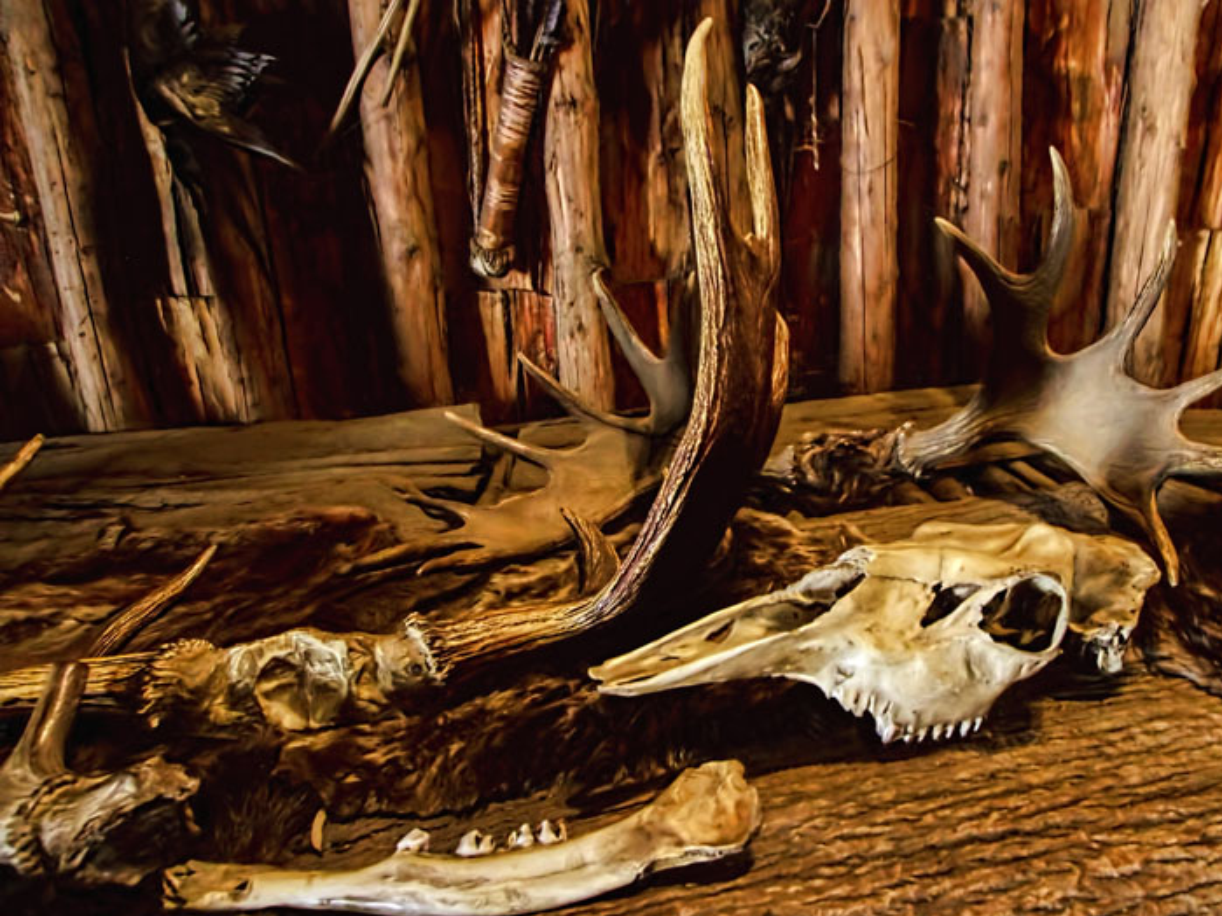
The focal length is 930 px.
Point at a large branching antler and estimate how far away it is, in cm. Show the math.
Location: (714, 413)
Opposite edges: (593, 628), (761, 98)
Span in pixels = sqrt((761 - 593)**2 + (628 - 98)**2) = 556 px
Physical span ~ 37.1 cm
Depth = focal length * physical span / span in pixels = 930 * 37.1 / 556 = 62.1 cm
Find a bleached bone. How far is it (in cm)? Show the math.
Location: (500, 876)
Opposite edges: (170, 908), (757, 824)
Span in pixels = sqrt((757 - 170)**2 + (908 - 824)**2) = 593 px
Physical span ~ 34.8 cm
Depth = focal length * physical span / span in pixels = 930 * 34.8 / 593 = 54.6 cm
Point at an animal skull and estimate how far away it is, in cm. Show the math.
Location: (909, 623)
Opposite edges: (600, 680), (1156, 575)
Span in pixels = sqrt((1156 - 600)**2 + (680 - 575)**2) = 566 px
Physical span ~ 40.0 cm
Depth = focal length * physical span / span in pixels = 930 * 40.0 / 566 = 65.7 cm
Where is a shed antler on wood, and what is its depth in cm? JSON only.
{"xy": [1072, 392], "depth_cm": 87.2}
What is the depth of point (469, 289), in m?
1.148
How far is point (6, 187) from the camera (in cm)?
98.2
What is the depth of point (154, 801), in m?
0.510
